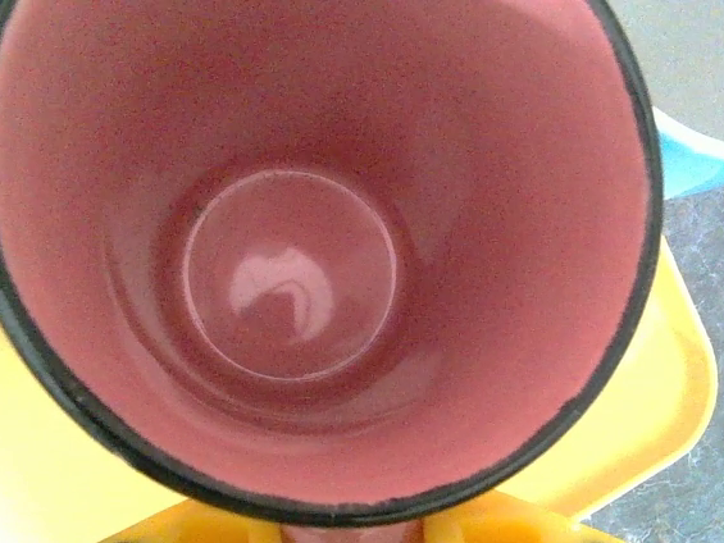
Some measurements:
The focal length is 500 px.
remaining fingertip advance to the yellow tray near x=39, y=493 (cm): 4.5
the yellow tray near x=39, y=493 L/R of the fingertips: left
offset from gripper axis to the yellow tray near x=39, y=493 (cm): left: 10.2 / down: 4.9
